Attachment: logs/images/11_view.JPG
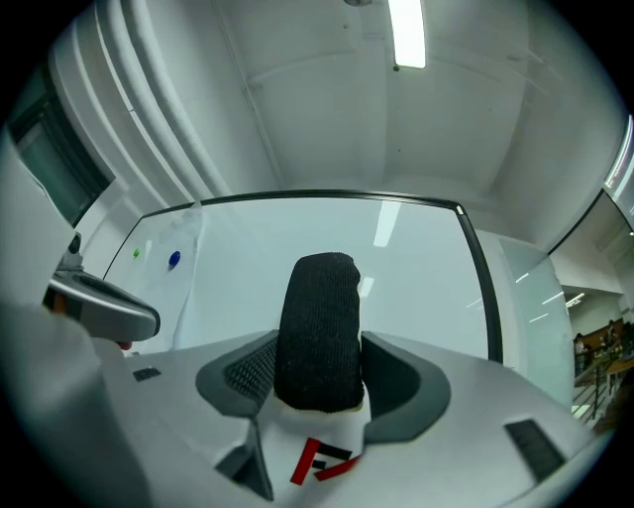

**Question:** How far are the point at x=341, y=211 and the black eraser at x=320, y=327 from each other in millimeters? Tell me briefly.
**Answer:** About 162 mm apart.

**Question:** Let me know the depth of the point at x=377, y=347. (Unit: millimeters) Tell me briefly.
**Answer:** Around 79 mm.

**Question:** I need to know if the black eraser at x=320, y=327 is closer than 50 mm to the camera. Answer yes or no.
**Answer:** No.

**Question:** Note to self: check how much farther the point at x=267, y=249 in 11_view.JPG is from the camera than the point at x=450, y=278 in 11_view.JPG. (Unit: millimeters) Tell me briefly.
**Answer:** Just about 61 mm.

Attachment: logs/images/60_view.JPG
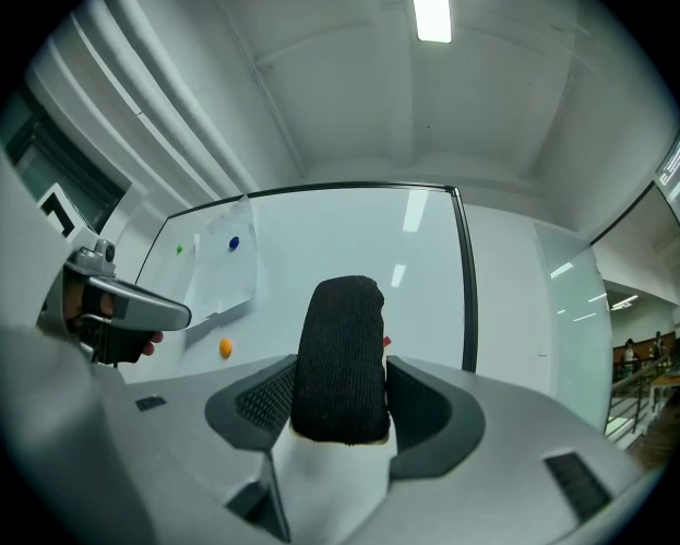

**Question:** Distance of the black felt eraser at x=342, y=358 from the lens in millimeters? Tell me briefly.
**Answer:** Close to 96 mm.

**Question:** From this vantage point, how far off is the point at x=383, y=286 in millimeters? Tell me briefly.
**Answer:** The point at x=383, y=286 sits about 235 mm away.

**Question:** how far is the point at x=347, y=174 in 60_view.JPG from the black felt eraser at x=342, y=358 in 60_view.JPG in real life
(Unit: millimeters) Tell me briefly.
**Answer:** ~2057 mm

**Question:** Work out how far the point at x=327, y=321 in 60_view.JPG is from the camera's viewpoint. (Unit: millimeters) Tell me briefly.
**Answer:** Depth: 110 mm.

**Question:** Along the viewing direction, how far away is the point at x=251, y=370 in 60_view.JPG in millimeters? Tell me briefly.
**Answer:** I'd say 74 mm.

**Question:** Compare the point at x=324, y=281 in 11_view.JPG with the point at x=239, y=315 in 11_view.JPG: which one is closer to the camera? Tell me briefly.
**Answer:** It's the point at x=324, y=281 in 11_view.JPG.

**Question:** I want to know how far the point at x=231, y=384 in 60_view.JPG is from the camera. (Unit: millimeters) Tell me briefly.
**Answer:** Roughly 55 mm.

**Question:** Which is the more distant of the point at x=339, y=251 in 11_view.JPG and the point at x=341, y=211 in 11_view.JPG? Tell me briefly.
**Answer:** Farther: the point at x=341, y=211 in 11_view.JPG

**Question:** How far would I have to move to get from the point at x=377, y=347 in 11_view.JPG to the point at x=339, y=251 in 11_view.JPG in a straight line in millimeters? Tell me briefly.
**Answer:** Around 111 mm, point to point.

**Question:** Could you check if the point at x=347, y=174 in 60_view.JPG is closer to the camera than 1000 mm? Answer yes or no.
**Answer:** No.

